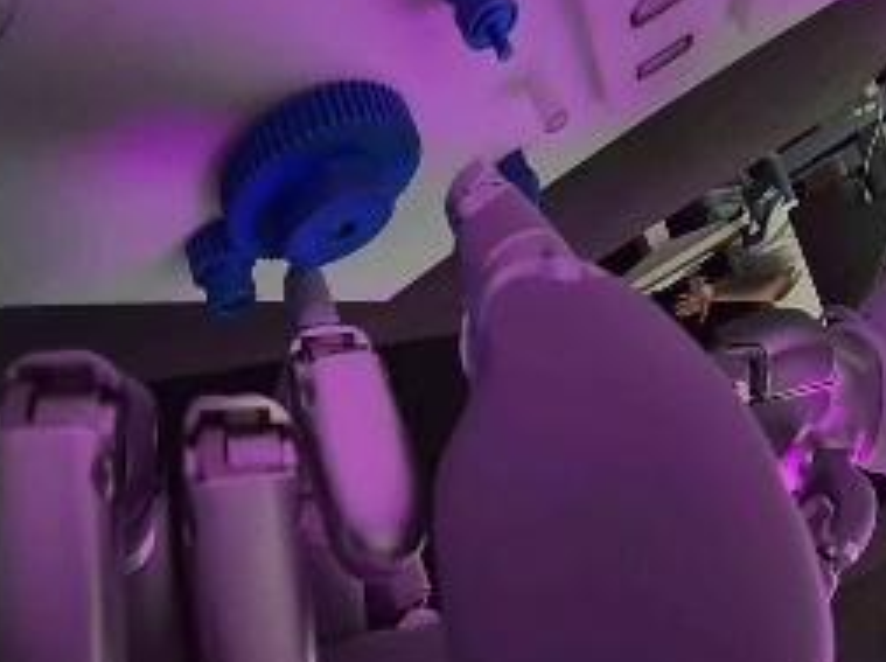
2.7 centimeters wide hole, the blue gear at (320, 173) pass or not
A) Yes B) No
B
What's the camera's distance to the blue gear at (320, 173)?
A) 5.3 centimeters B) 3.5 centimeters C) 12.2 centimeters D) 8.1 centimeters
C
